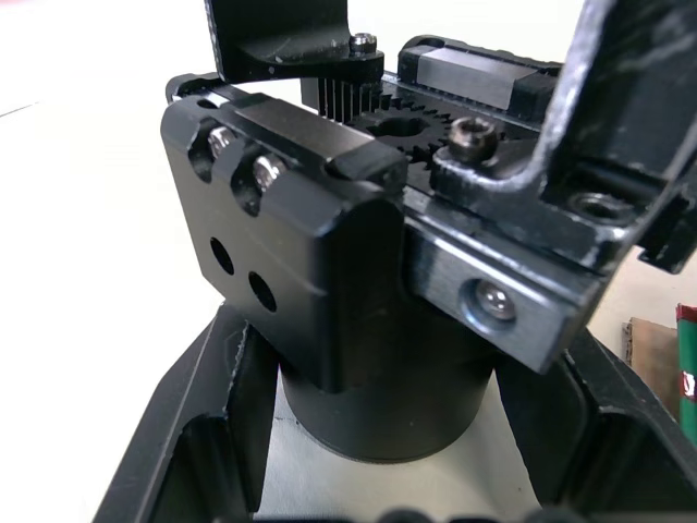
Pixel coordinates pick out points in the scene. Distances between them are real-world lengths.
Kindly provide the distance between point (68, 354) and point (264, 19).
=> 3.6 inches
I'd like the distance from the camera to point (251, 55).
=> 2.6 inches
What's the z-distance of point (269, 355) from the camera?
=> 3.0 inches
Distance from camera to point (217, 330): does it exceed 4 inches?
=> no
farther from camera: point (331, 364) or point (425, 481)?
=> point (425, 481)
